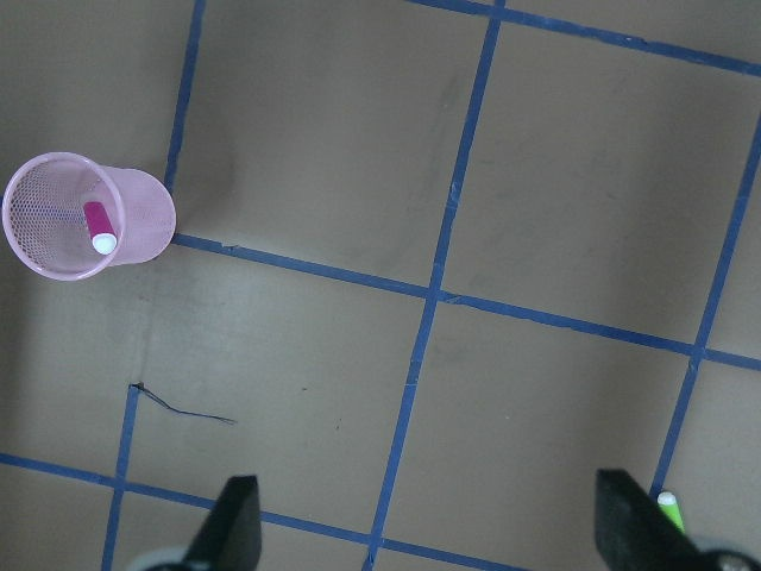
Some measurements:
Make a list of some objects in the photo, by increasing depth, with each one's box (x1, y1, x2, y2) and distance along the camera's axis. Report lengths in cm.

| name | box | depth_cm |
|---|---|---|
| pink marker | [83, 201, 117, 255] | 37.1 |
| pink mesh cup | [2, 152, 176, 281] | 42.7 |

